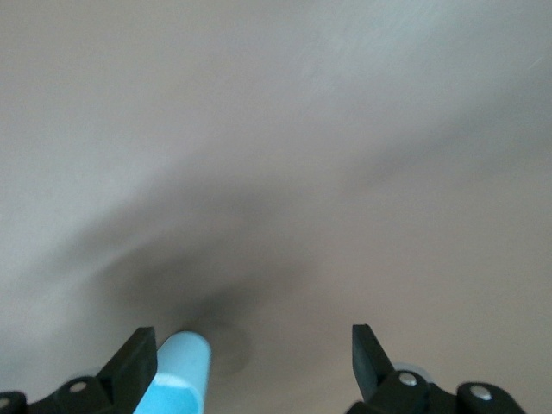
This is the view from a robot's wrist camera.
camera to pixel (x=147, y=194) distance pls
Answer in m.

0.353 m, roughly.

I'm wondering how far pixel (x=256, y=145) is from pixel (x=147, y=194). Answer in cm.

Looks like 12.7 cm.

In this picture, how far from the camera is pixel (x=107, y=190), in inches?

13.9 in, roughly.

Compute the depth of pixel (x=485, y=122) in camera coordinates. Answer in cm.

Its depth is about 32.5 cm.

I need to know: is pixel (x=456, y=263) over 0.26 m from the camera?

yes

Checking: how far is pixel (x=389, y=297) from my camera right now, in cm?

About 37.7 cm from the camera.

